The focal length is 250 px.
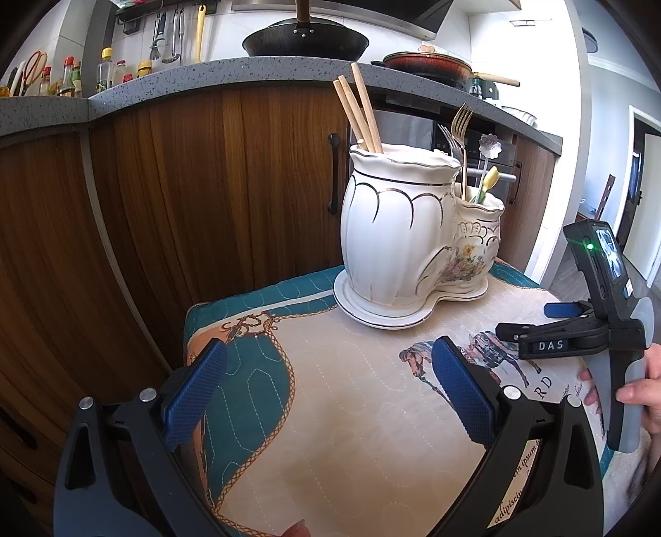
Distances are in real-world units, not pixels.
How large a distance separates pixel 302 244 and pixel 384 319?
30.8cm

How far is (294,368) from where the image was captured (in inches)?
7.39

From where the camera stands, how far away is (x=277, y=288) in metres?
0.265

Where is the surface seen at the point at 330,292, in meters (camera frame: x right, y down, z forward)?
(0.002, 0.019, 0.262)

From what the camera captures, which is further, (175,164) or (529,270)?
(529,270)

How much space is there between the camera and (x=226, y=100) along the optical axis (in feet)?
1.000

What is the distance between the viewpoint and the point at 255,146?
36.4cm

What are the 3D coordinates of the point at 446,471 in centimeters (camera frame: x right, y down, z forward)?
(7.6, 12.7, 11.3)

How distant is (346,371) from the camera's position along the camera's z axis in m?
0.187

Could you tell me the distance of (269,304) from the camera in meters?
0.244

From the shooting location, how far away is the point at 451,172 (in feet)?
0.493

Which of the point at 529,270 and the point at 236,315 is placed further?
the point at 529,270

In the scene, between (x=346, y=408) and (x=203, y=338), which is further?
(x=203, y=338)

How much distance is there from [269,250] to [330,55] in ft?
1.784

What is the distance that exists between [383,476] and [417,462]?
0.024 meters

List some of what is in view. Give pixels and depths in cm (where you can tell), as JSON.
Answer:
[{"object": "white double ceramic utensil holder", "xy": [413, 231], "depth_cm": 15.9}, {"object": "wok", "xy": [305, 39]}, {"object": "quilted horse-print cloth", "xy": [351, 413], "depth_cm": 15.7}]

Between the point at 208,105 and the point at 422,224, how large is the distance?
14.34 inches

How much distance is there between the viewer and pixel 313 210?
0.461m
